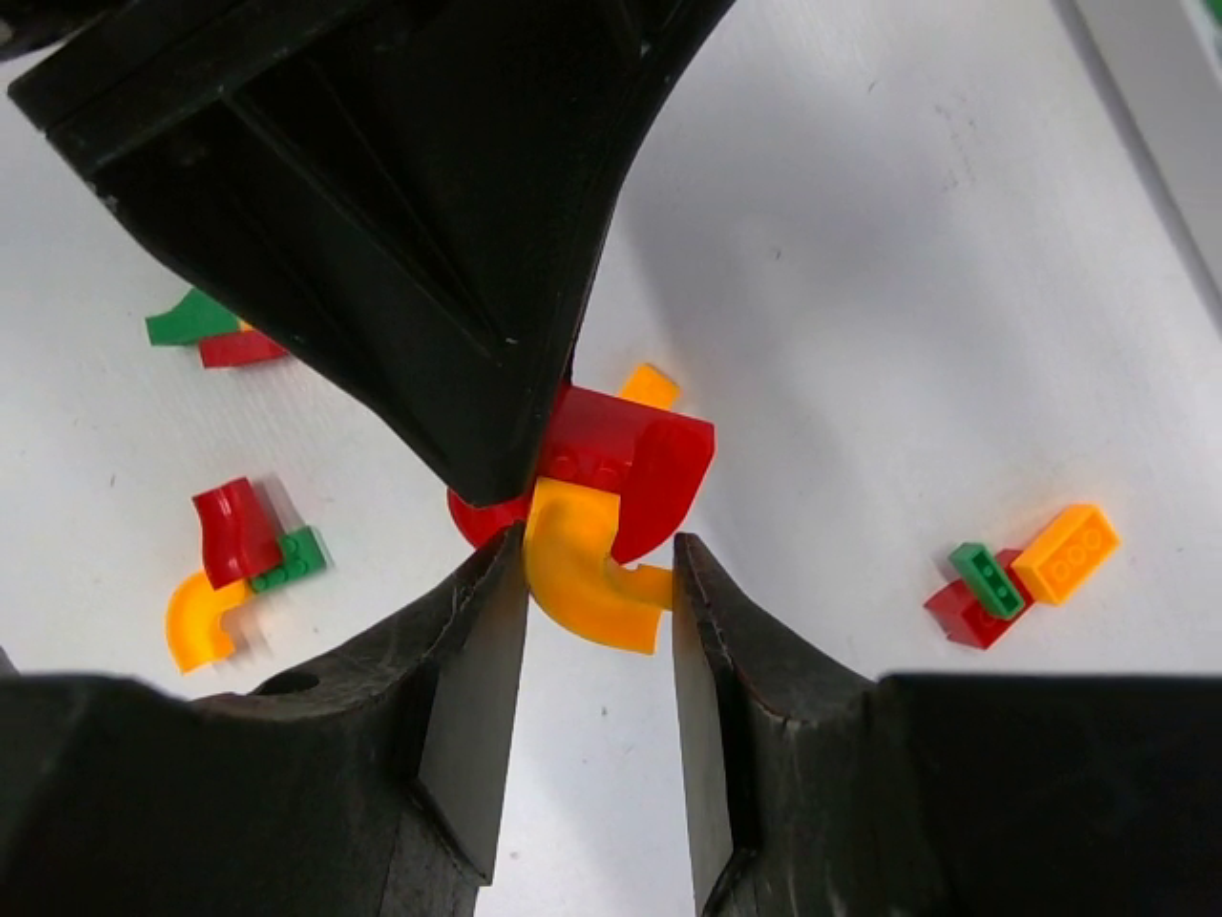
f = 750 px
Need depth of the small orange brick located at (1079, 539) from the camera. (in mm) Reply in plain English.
In this image, the depth of the small orange brick located at (1079, 539) is roughly 237 millimetres.
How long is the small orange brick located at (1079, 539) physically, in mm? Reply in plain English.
Measured along its longest side, the small orange brick located at (1079, 539) is about 34 millimetres.
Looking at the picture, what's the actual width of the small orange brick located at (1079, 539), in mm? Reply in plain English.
A gripper closing on the small orange brick located at (1079, 539) needs an opening of about 19 millimetres.
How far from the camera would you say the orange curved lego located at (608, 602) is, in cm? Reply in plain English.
Along the camera's viewing axis, the orange curved lego located at (608, 602) is 14.4 centimetres out.
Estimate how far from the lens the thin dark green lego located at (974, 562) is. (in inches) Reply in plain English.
In this image, the depth of the thin dark green lego located at (974, 562) is roughly 9.2 inches.
